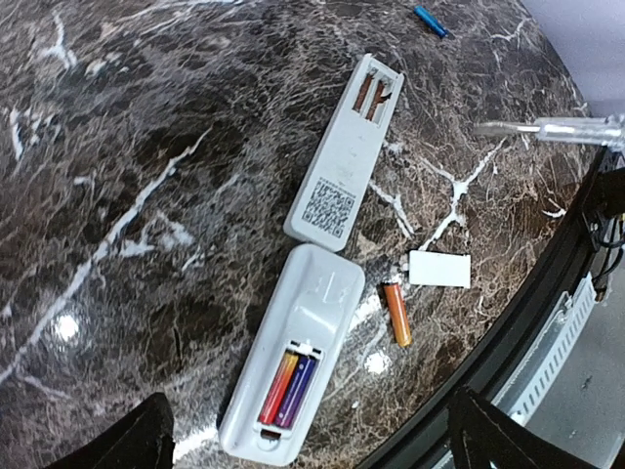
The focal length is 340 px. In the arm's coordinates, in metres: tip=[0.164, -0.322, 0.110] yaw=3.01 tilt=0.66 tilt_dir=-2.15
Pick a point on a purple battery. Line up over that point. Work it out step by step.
Purple battery: at (305, 368)
Spot straight below the gripper: (263, 362)
Gap right in the picture ≈ 0.023 m
Gap up in the picture ≈ -0.005 m
Picture right, in the arm's axes = (cos(yaw), sin(yaw)) = (cos(3.01), sin(3.01)) = (-0.991, 0.131)
Picture up, in the arm's axes = (-sin(yaw), cos(yaw)) = (-0.131, -0.991)
Move = gap right × picture right + gap up × picture up = 0.023 × (-0.991, 0.131) + (-0.005) × (-0.131, -0.991) = (-0.022, 0.008) m
New position = tip + move = (0.164, -0.322) + (-0.022, 0.008) = (0.142, -0.314) m
Length of the move = √((-0.022)² + 0.008²) = 0.023 m
Lined up before moving (within 0.02 m)? 0.023 ≥ 0.02, so no
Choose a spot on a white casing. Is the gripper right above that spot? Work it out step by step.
White casing: at (315, 298)
Spot straight below the gripper: (263, 362)
Gap right in the picture ≈ 0.029 m
Gap up in the picture ≈ 0.034 m
Picture right, in the arm's axes = (cos(yaw), sin(yaw)) = (cos(3.01), sin(3.01)) = (-0.991, 0.131)
Picture up, in the arm's axes = (-sin(yaw), cos(yaw)) = (-0.131, -0.991)
Move = gap right × picture right + gap up × picture up = 0.029 × (-0.991, 0.131) + 0.034 × (-0.131, -0.991) = (-0.033, -0.030) m
New position = tip + move = (0.164, -0.322) + (-0.033, -0.030) = (0.131, -0.352) m
Length of the move = √((-0.033)² + (-0.030)²) = 0.045 m
Lined up (within 0.02 m)? 0.045 ≥ 0.02, so no
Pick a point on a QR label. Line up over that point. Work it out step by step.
QR label: at (330, 204)
Spot straight below the gripper: (263, 362)
Gap right in the picture ≈ 0.039 m
Gap up in the picture ≈ 0.087 m
Picture right, in the arm's axes = (cos(yaw), sin(yaw)) = (cos(3.01), sin(3.01)) = (-0.991, 0.131)
Picture up, in the arm's axes = (-sin(yaw), cos(yaw)) = (-0.131, -0.991)
Move = gap right × picture right + gap up × picture up = 0.039 × (-0.991, 0.131) + 0.087 × (-0.131, -0.991) = (-0.050, -0.081) m
New position = tip + move = (0.164, -0.322) + (-0.050, -0.081) = (0.114, -0.403) m
Length of the move = √((-0.050)² + (-0.081)²) = 0.095 m
Lined up before moving (within 0.02 m)? 0.095 ≥ 0.02, so no
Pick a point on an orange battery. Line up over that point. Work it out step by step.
Orange battery: at (392, 288)
Spot straight below the gripper: (263, 362)
Gap right in the picture ≈ 0.087 m
Gap up in the picture ≈ 0.038 m
Picture right, in the arm's axes = (cos(yaw), sin(yaw)) = (cos(3.01), sin(3.01)) = (-0.991, 0.131)
Picture up, in the arm's axes = (-sin(yaw), cos(yaw)) = (-0.131, -0.991)
Move = gap right × picture right + gap up × picture up = 0.087 × (-0.991, 0.131) + 0.038 × (-0.131, -0.991) = (-0.091, -0.026) m
New position = tip + move = (0.164, -0.322) + (-0.091, -0.026) = (0.073, -0.348) m
Length of the move = √((-0.091)² + (-0.026)²) = 0.095 m
Lined up before moving (within 0.02 m)? 0.095 ≥ 0.02, so no
